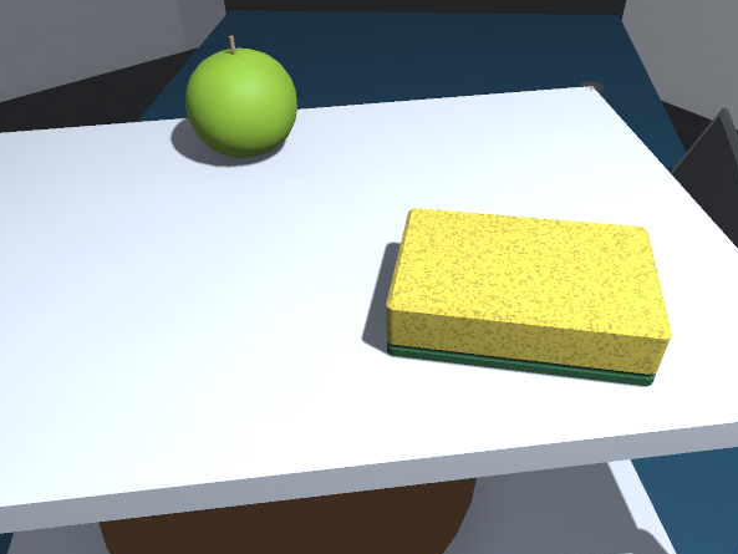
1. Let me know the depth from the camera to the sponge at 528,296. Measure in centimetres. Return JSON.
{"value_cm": 25.4}
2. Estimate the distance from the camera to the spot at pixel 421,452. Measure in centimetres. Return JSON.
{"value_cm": 23.6}
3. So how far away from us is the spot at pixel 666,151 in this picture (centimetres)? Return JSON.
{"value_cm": 120.3}
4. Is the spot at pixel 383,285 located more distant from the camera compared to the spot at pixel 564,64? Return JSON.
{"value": false}
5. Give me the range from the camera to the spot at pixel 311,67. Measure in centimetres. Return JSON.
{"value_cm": 154.1}
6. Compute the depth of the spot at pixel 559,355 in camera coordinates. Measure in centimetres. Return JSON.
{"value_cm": 25.3}
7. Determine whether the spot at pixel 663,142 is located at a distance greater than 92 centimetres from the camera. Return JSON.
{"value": true}
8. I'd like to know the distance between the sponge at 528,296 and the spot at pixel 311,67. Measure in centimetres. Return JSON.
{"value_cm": 139.8}
